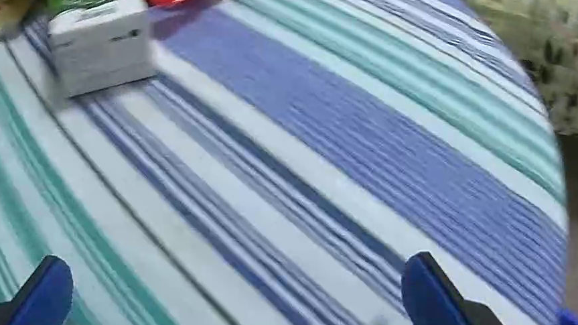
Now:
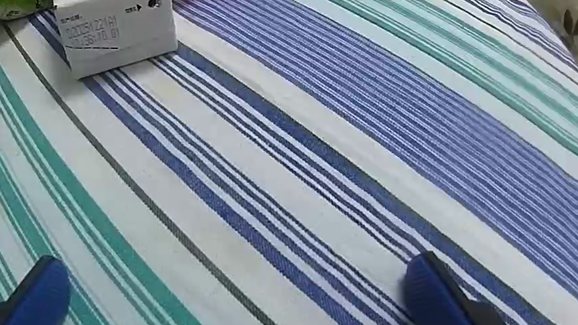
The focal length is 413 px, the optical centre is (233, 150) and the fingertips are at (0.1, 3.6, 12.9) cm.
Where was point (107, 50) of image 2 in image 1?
[94, 73]
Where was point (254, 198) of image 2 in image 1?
[217, 208]
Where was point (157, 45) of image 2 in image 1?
[138, 70]
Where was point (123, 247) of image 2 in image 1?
[113, 257]
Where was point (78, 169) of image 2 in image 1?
[70, 180]
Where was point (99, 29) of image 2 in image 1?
[88, 55]
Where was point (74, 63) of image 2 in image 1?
[66, 82]
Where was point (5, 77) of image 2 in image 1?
[5, 91]
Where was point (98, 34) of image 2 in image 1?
[87, 59]
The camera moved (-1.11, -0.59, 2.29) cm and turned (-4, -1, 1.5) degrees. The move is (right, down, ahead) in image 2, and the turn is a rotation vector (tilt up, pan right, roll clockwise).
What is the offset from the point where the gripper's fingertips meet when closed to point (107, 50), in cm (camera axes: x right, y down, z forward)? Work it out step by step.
Match in image 1: (94, 73)
Lens distortion: small
Corrected for the turn = (94, 73) rotated by (4, 1, -1.5) degrees = (98, 47)
Disparity in x = 98 - 107 = -9 px, too small to triangulate
Depth by eye ≈ 16.1 cm
Right of the camera ≈ -5.2 cm
Down from the camera ≈ -4.1 cm
Offset = (right, down, depth) - fingertips = (-5.2, -4.1, 16.1) - (0.1, 3.6, 12.9) = (-5.3, -7.7, 3.2) cm
Would closing now pinch that exact spot? no
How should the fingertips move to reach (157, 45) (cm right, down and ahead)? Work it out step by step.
Match in image 1: (138, 70)
Lens distortion: small
Corrected for the turn = (138, 70) rotated by (4, 1, -1.5) degrees = (142, 42)
Disparity in x = 142 - 157 = -15 px
Pixels from centre = 142 - 233 = -91 px
Depth = (focal length × move right - pixels from centre × move ahead) / disparity = (413 × (-1.11) - (-91) × 2.29) / (-15) = (-458.43 - (-208.39)) / (-15) = -250.04 / (-15) = 16.7 cm
Right of the camera ≈ -3.2 cm
Down from the camera ≈ -4.4 cm
Offset = (right, down, depth) - fingertips = (-3.2, -4.4, 16.7) - (0.1, 3.6, 12.9) = (-3.3, -8.0, 3.8) cm
Would closing now pinch that exact spot? no
